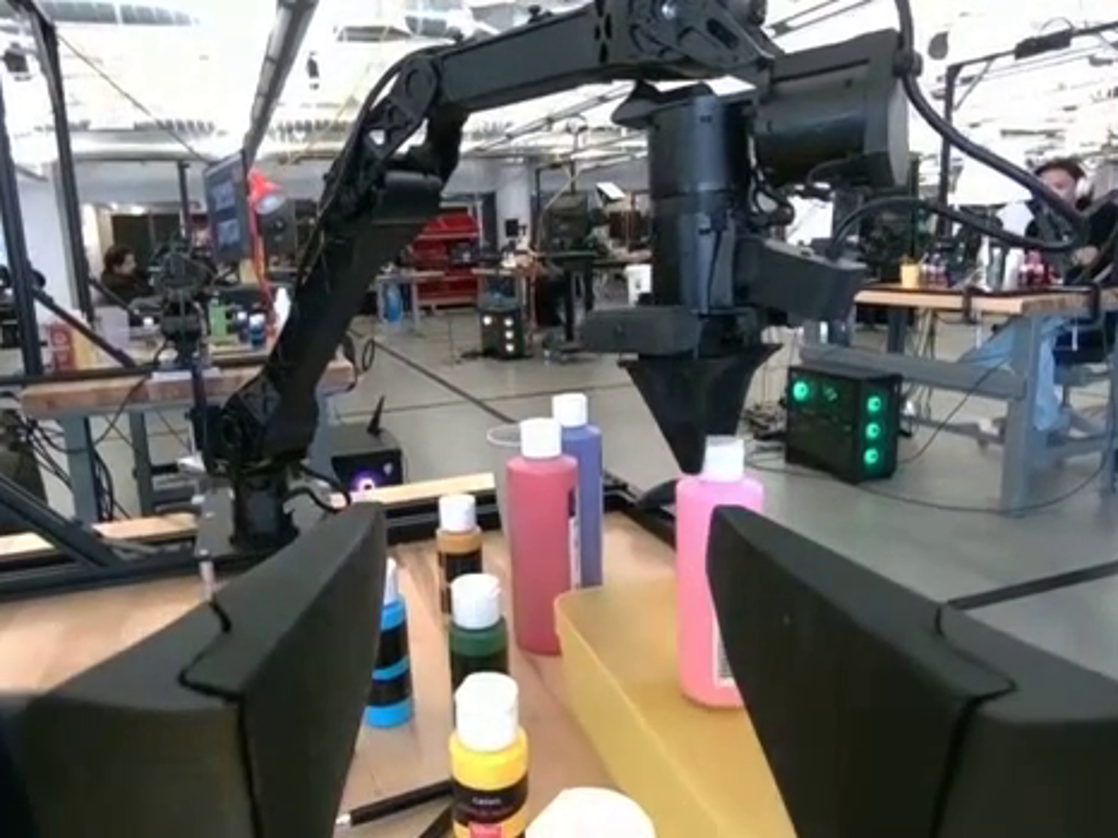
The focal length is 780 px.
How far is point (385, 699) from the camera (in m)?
0.468
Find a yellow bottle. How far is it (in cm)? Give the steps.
Position in the image: (490, 745)
Opposite edges: (452, 757), (526, 757)
Apparent size = 526 - 452 = 74 px
Physical size ~ 3.2 cm
Distance from the camera = focal length * physical size / apparent size = 780 * 3.2 / 74 = 33.7 cm
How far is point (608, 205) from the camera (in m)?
5.425
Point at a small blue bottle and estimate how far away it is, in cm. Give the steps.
Position in the image: (387, 709)
Opposite edges: (388, 560), (388, 726)
Apparent size = 726 - 560 = 166 px
Physical size ~ 9.9 cm
Distance from the camera = focal length * physical size / apparent size = 780 * 9.9 / 166 = 46.5 cm
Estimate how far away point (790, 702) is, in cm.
8.4
